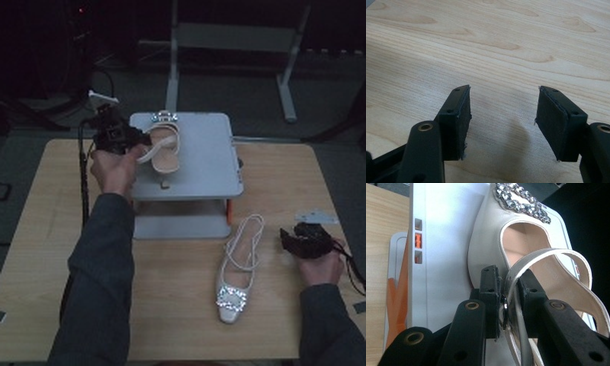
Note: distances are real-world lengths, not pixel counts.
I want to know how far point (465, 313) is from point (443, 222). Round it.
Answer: approx. 9 cm
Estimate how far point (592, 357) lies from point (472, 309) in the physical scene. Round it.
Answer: approx. 4 cm
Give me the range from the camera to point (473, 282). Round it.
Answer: approx. 12 cm
